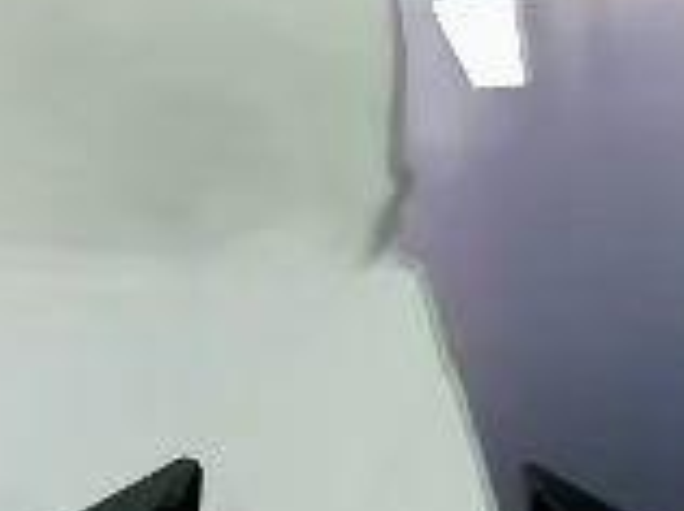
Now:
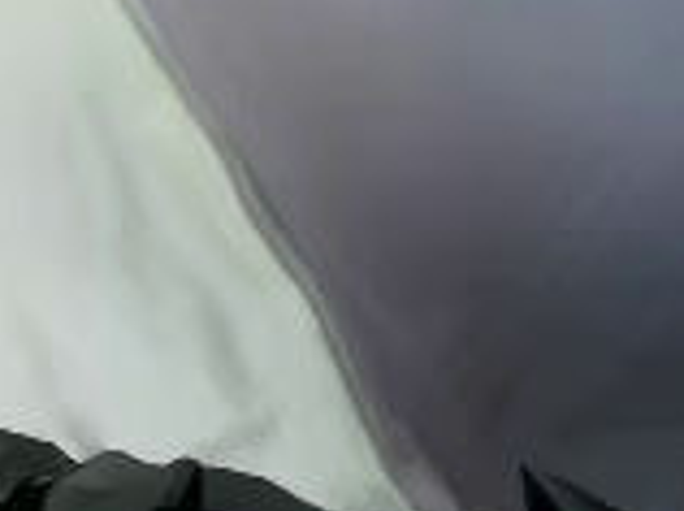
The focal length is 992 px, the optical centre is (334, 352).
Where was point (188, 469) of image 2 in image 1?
on the gripper
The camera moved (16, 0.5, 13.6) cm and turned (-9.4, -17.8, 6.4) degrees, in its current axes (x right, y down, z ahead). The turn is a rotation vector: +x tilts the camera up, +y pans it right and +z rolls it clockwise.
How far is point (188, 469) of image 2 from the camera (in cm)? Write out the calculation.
Same point in image 1: it moves with the camera, so can't triangulate
Depth by eye ≈ 16.2 cm
